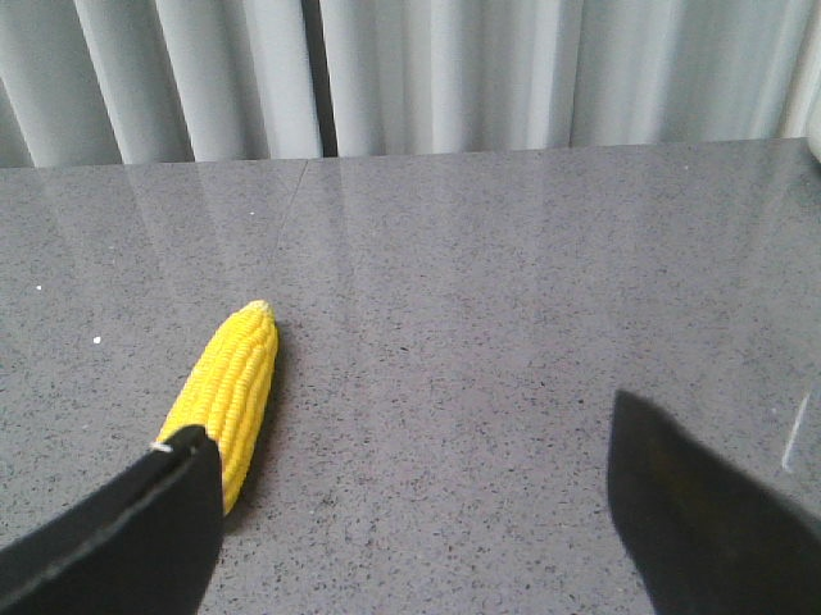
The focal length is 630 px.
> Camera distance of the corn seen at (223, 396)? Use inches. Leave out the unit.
14.0
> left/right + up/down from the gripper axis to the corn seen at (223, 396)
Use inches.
4.2 to the left, 4.3 down
